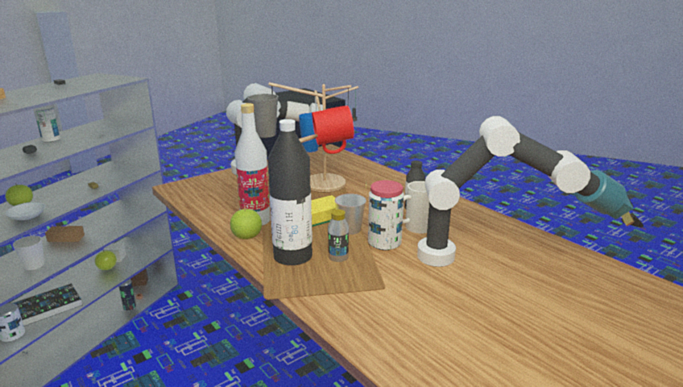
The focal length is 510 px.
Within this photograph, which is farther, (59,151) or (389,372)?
(59,151)

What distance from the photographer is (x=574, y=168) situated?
0.958 metres

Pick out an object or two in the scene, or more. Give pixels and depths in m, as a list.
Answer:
- bottle (338, 237): 1.097 m
- cup (308, 131): 1.559 m
- jar (385, 214): 1.126 m

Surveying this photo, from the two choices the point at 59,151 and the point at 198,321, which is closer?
the point at 59,151

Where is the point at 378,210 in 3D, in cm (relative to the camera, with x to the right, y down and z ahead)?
(8.2, 3.9, 112.8)

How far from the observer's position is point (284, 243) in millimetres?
1087

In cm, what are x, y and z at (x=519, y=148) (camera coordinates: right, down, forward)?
(35.0, -8.8, 99.4)

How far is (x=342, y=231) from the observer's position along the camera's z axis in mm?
1094

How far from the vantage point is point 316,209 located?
1.281m

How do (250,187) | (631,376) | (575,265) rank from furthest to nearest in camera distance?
(250,187) > (575,265) > (631,376)

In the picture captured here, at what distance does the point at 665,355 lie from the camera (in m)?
0.849

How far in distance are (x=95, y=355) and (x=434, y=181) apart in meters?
1.576

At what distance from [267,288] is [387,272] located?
0.838 feet

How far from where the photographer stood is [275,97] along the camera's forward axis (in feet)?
4.579

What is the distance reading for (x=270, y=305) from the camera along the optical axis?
2227 millimetres

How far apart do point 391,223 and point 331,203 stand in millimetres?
228

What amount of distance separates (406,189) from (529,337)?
0.558 m

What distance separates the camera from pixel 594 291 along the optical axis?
102.1 cm
